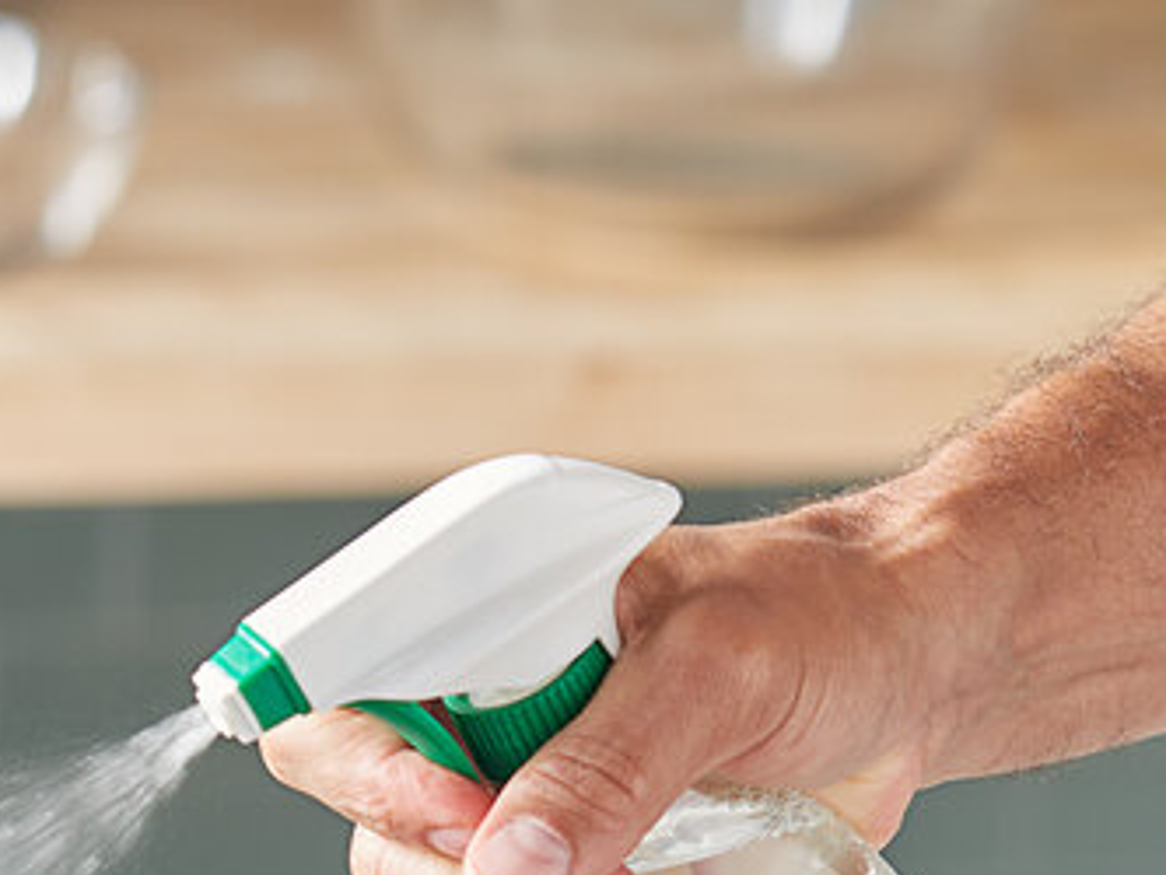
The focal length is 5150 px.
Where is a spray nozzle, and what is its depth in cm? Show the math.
Position in the image: (453, 614)
Edges: (211, 722), (681, 502)
Size in pixels = √((681 - 211)² + (722 - 502)²) = 519 px
Actual size ≈ 9.7 cm
Distance from the camera = focal length × actual size / size in pixels = 5150 × 9.7 / 519 = 96.3 cm
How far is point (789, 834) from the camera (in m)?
1.069
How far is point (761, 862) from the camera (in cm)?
106.6
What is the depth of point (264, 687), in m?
0.943
